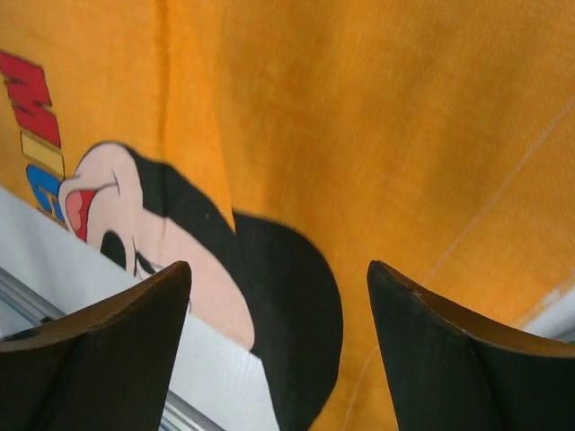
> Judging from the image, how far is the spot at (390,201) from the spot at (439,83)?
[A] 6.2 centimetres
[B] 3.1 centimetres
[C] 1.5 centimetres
[A] 6.2 centimetres
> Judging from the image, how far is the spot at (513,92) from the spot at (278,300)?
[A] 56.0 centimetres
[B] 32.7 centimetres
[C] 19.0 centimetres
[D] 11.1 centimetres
[C] 19.0 centimetres
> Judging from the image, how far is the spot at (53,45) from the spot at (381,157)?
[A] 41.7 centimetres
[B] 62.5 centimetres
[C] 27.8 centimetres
[C] 27.8 centimetres
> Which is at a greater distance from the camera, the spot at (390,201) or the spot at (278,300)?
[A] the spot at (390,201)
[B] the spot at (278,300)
[B] the spot at (278,300)
